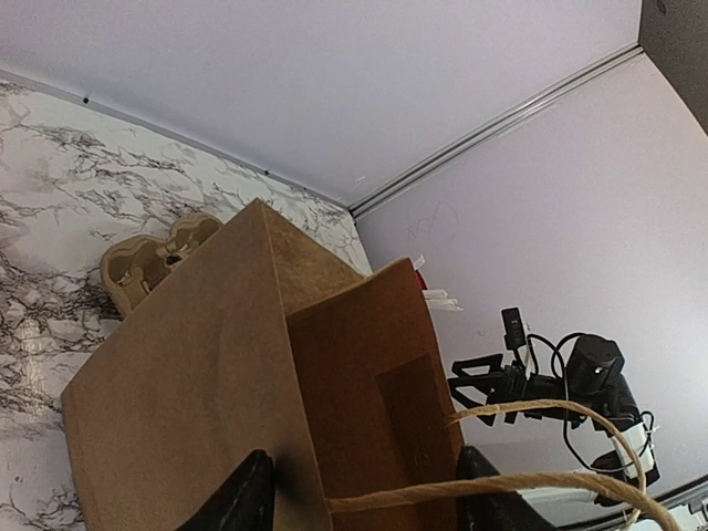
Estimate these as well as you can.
(1) How much further along its pointing direction must the tool tip go to reach the level of the cardboard carrier?
Solution: Around 29 mm.
(2) From the end effector's own viewpoint, up or down to point at the cardboard carrier?
Solution: Up.
(3) Compared with the jaws, is the cardboard carrier on the left or the right?
Solution: Left.
